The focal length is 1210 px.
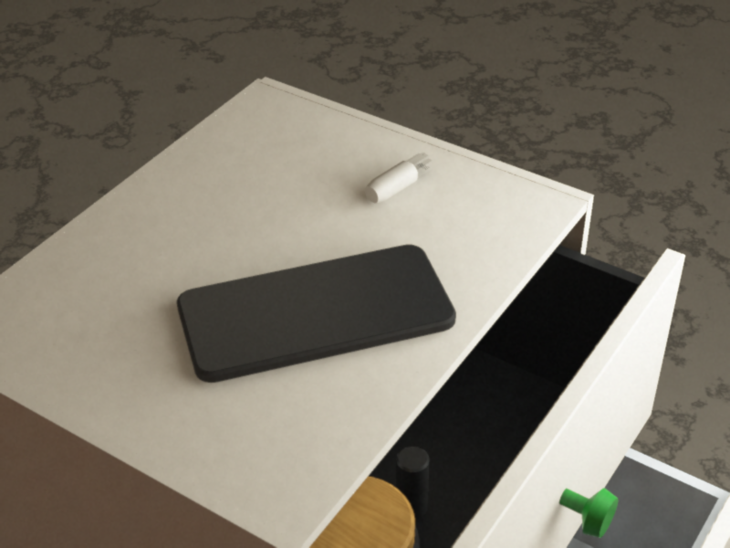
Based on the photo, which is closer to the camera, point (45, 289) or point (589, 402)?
point (589, 402)

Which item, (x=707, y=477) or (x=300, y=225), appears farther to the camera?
(x=707, y=477)

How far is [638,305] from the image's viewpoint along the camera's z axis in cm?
69.3

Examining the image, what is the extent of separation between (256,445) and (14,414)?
0.14 metres

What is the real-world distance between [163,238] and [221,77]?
133.0 centimetres

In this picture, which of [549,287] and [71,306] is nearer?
[71,306]

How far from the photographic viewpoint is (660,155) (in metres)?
1.84

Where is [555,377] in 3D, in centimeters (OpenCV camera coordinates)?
(13.2, 7.2, 83.8)

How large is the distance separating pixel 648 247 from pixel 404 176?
1.00 m

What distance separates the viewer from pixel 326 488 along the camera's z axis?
0.58 m

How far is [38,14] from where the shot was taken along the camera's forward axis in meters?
2.18

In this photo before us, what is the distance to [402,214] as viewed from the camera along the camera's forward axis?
29.24 inches

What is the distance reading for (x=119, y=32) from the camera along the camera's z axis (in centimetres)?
213.0

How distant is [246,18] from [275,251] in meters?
1.52

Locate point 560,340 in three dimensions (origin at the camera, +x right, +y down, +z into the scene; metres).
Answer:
(0.132, 0.044, 0.814)

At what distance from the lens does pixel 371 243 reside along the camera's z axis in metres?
0.72

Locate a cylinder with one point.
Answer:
(413, 478)

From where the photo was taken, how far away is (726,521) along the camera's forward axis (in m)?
0.77
